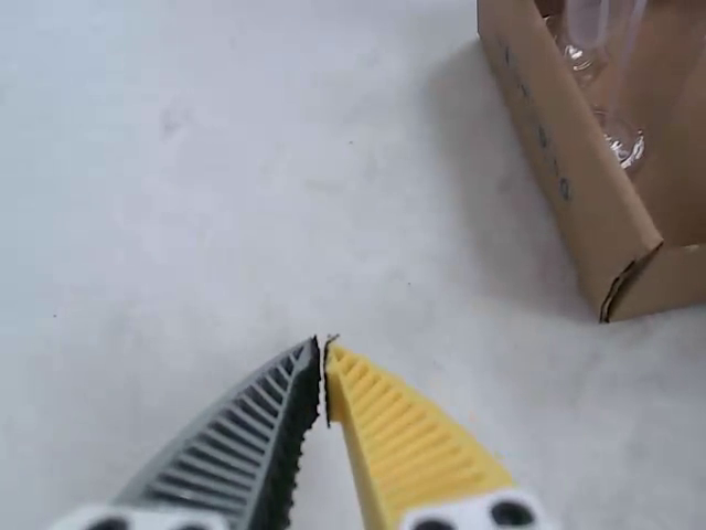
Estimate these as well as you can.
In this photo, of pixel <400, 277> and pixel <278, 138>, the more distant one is pixel <278, 138>.
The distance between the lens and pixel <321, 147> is 22.6 centimeters.
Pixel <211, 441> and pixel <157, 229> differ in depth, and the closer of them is pixel <211, 441>.
